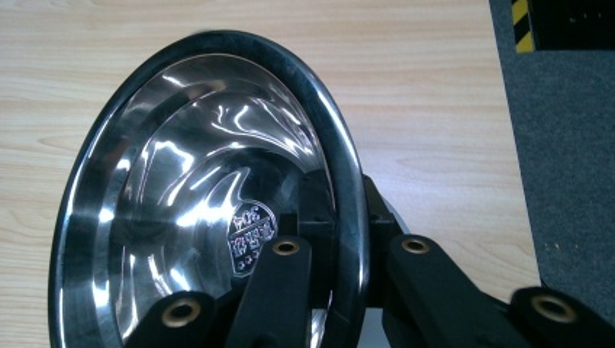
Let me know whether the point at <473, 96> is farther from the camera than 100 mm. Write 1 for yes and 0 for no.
1
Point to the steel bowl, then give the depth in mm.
<196, 210>, 174 mm
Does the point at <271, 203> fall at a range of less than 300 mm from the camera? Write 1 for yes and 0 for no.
1
